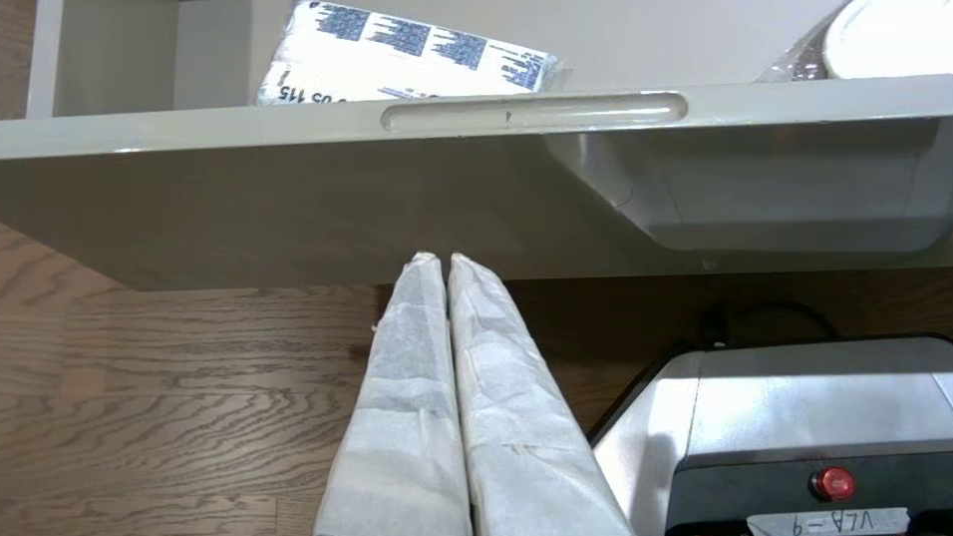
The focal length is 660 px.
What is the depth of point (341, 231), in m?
0.370
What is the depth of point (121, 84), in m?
0.423
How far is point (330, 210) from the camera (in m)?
0.341
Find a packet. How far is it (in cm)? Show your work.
Pixel: (402, 48)
Endpoints: (274, 52), (518, 45)
Size in the image = √((518 − 274)² + (52 − 45)²) = 244 px
Actual size ≈ 17.8 cm
Depth = focal length × actual size / size in the image = 660 × 17.8 / 244 = 48.1 cm
